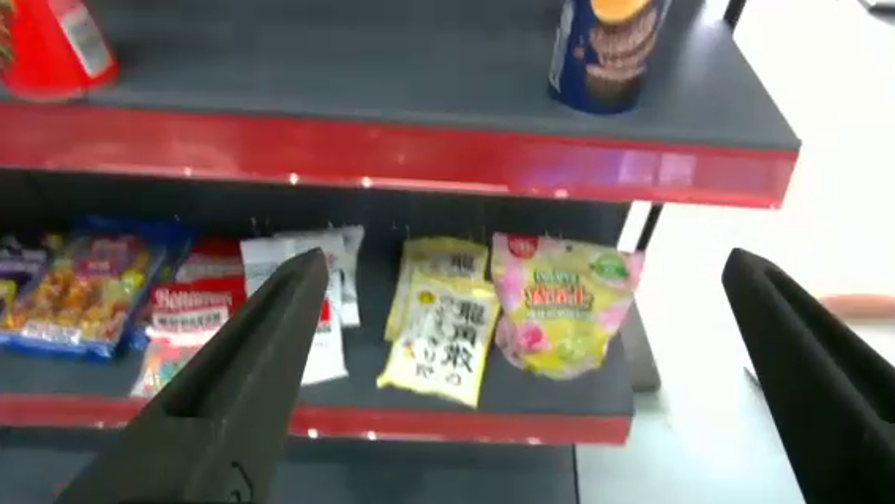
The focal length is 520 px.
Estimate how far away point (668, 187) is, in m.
0.356
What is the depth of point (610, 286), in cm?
60.9
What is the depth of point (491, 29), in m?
0.440
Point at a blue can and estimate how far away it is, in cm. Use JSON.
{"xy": [605, 38], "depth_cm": 30.9}
